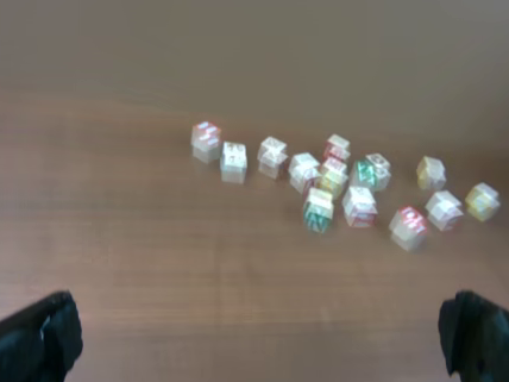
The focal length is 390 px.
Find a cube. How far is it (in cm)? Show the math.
Pixel: (444, 205)
Edge pixels: (432, 223), (453, 198)
Span in pixels = √((453 - 432)² + (223 - 198)²) = 33 px
Actual span ≈ 4.7 cm
Distance = focal length · actual span / span in pixels = 390 · 4.7 / 33 = 55.5 cm
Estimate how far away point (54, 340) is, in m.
0.085
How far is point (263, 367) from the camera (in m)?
0.332
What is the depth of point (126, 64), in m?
0.585
